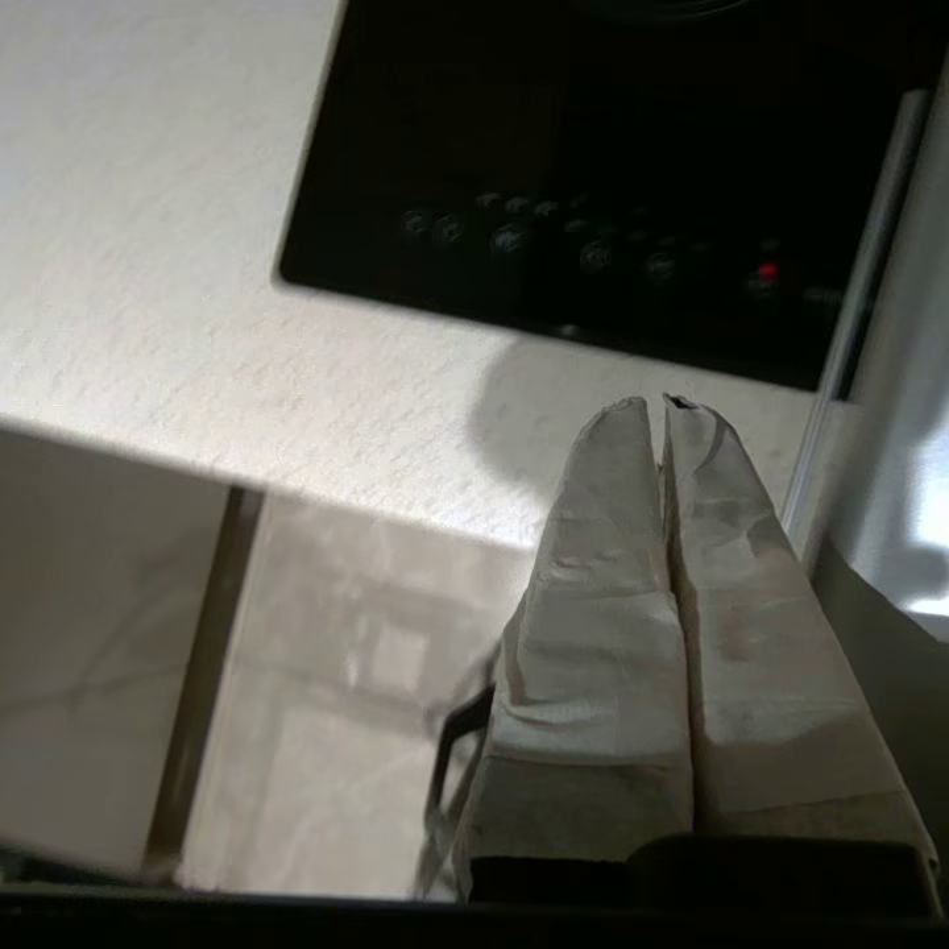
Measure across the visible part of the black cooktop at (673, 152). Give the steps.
Real span ≈ 27.4 cm
Opposite edges: (325, 81), (870, 193)
Span in pixels = √((870 − 325)² + (193 − 81)²) = 556 px
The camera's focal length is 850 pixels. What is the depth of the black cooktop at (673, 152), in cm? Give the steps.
Depth = focal length × real span / span in pixels = 850 × 27.4 / 556 = 41.9 cm
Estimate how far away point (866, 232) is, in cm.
36.5
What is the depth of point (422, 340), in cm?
41.6
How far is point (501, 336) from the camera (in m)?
0.41
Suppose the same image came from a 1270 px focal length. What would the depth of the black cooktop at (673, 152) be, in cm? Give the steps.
Depth = focal length × real span / span in pixels = 1270 × 27.4 / 556 = 62.6 cm
